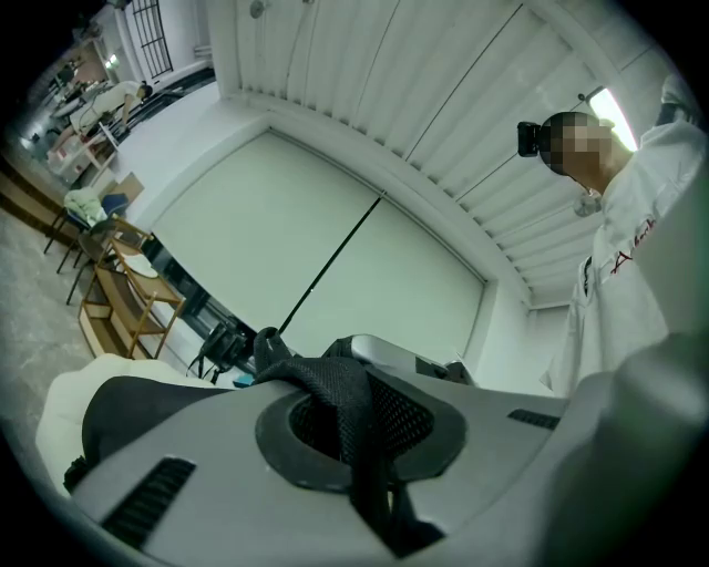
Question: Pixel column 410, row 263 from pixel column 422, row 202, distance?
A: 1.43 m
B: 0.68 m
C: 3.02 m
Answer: B

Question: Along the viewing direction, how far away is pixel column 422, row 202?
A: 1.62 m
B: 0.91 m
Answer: A

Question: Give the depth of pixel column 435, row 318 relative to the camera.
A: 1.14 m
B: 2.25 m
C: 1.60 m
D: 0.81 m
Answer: C

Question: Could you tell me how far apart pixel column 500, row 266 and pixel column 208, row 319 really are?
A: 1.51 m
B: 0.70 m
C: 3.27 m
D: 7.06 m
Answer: C

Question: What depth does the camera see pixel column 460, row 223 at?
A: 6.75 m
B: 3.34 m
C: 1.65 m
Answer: C

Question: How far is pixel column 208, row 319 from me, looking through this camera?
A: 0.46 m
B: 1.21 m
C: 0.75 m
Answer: B

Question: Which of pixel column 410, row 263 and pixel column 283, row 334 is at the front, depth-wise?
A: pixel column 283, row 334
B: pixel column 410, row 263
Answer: A

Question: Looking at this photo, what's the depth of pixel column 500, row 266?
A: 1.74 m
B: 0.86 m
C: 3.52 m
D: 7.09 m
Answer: A

